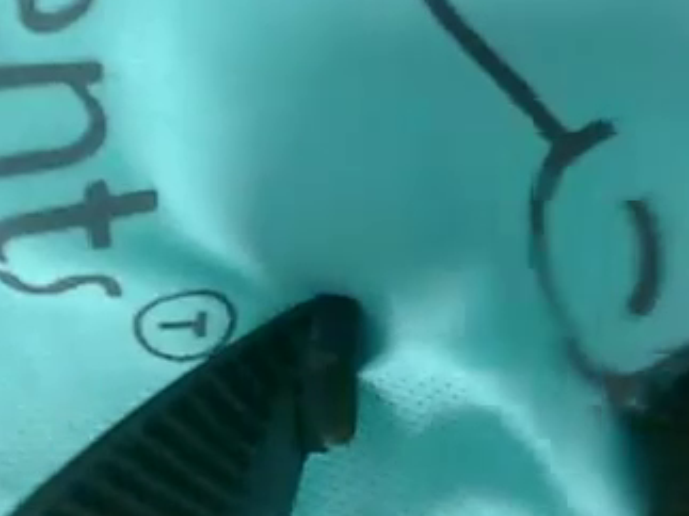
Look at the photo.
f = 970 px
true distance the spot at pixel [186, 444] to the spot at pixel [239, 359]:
0.6 inches
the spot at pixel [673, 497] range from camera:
3.7 inches
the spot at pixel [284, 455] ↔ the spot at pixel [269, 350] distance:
0.5 inches
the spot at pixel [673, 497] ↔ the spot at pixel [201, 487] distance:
1.8 inches
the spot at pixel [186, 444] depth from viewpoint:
4.0 inches
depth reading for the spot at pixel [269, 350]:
4.7 inches
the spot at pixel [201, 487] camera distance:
3.9 inches
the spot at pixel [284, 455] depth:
4.5 inches
